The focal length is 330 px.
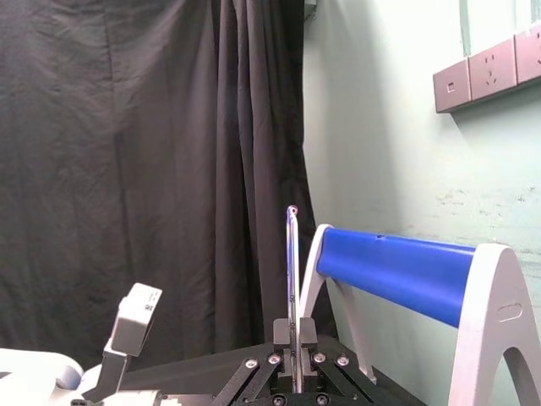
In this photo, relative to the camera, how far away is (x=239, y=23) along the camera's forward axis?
1035mm

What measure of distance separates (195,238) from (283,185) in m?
0.364

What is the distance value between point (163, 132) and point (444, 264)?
3.518 ft

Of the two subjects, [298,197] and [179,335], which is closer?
[298,197]

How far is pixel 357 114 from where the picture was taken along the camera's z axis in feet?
3.450

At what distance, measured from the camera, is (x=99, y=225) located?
3.852ft

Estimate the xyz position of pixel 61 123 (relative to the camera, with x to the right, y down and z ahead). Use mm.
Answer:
(-756, -301, 1173)

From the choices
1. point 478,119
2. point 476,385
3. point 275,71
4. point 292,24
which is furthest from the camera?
point 292,24

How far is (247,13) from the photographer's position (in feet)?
3.351

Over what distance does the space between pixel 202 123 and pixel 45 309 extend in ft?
2.833

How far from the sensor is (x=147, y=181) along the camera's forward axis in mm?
1171

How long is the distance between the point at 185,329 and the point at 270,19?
1.045 meters

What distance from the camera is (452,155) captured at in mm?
734

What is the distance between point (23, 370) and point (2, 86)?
127.5cm

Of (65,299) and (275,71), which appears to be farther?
(65,299)

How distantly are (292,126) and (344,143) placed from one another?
0.666 ft

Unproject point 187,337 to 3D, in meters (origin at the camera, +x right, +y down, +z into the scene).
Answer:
(-0.295, 0.439, 1.131)

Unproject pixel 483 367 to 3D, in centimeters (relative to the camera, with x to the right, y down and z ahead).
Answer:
(16.1, 12.2, 25.2)

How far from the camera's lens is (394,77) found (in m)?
0.881

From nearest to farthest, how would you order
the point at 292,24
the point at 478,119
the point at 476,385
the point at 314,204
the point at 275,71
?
the point at 476,385, the point at 478,119, the point at 275,71, the point at 292,24, the point at 314,204

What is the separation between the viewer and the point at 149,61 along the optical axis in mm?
1168

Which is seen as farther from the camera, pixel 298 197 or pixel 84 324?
pixel 84 324

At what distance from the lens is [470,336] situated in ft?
0.849
